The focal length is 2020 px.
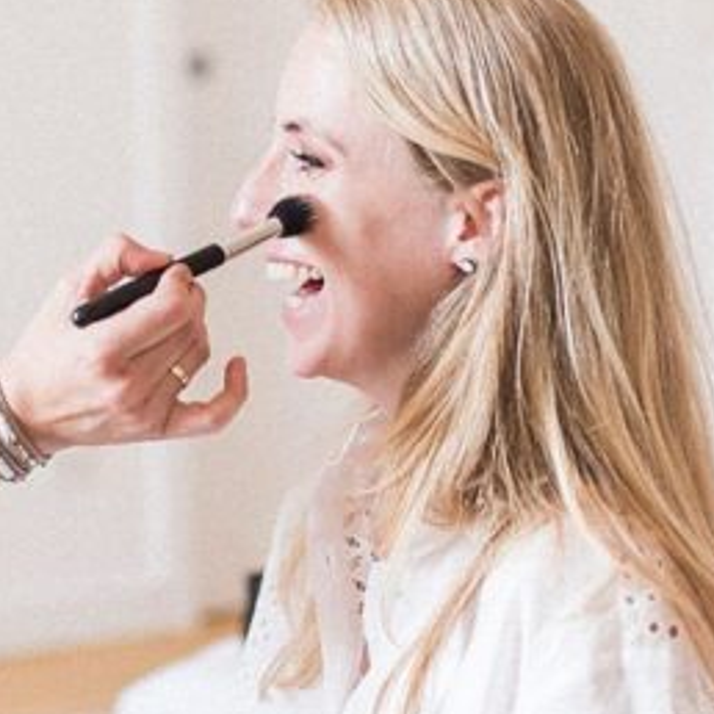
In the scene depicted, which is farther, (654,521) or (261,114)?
(261,114)

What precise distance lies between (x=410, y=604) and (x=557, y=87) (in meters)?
0.32

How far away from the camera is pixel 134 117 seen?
3.38m

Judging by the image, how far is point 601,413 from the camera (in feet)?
3.77

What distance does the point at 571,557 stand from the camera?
107 cm

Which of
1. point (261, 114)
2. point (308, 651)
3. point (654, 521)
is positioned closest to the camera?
point (654, 521)

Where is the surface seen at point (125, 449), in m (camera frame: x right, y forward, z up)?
(-0.39, 3.40, -0.16)

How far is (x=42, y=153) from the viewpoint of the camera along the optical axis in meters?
3.31

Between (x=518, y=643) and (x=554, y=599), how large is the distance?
3 centimetres

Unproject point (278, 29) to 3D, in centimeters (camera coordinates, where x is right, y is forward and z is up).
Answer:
(-14, 355, 58)

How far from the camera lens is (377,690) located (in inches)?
45.7

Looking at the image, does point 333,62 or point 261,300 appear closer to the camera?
point 333,62

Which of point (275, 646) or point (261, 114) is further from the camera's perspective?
point (261, 114)

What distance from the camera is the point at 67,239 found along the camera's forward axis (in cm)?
336

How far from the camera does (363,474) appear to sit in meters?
1.32

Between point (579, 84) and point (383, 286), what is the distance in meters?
0.17

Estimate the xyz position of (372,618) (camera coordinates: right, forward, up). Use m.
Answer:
(0.01, 1.22, -0.16)

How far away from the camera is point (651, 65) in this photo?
392cm

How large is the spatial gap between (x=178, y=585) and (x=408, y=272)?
2355 mm

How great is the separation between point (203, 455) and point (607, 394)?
8.21ft

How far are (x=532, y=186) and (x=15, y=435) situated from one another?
333 millimetres

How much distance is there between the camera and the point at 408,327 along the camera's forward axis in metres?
1.26

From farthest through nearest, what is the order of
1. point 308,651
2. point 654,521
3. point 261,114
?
point 261,114 → point 308,651 → point 654,521
